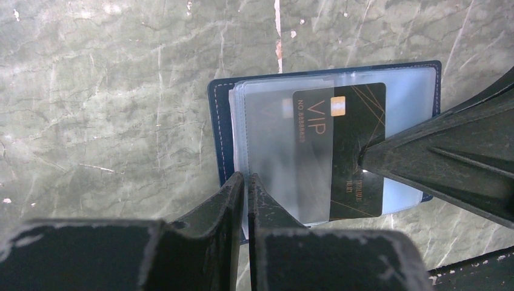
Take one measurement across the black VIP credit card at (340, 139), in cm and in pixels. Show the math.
Real span ~ 8.6 cm
Edge pixels: (339, 87), (344, 218)
Span in the image = sqrt((344 - 339)**2 + (218 - 87)**2) = 131 px
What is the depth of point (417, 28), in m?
0.17
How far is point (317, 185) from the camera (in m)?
0.16
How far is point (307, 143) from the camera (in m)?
0.15
